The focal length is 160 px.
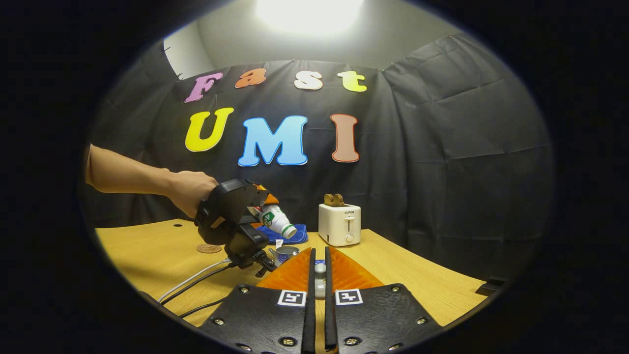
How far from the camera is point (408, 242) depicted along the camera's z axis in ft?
1.87

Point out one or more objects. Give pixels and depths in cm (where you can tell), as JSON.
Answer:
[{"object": "white toaster", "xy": [339, 223], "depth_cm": 51.8}, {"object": "coaster", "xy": [209, 248], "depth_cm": 39.9}, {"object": "blue cloth", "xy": [302, 237], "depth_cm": 58.1}, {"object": "wooden table", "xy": [417, 285]}, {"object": "small white lid knob", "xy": [320, 268], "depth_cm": 10.6}, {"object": "teapot", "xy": [284, 253], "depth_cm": 31.9}]

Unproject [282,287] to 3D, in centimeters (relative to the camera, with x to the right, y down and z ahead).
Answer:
(-2.2, 7.9, 7.8)

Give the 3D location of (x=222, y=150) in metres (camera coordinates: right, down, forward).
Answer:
(-0.520, -0.193, 0.745)

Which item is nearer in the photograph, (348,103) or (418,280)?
(418,280)

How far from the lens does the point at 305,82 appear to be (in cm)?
88.3

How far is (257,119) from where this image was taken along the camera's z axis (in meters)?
0.80

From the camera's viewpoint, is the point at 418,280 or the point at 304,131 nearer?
the point at 418,280

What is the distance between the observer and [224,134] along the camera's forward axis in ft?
2.49

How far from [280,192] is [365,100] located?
0.84m

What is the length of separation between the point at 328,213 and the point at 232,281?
41.2 cm

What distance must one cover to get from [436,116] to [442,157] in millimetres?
240

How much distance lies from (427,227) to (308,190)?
1.959ft

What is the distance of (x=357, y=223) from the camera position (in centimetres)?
52.6

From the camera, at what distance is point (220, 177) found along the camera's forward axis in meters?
0.73

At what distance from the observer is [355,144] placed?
821 mm

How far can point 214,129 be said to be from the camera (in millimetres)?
736

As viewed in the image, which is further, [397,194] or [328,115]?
[328,115]
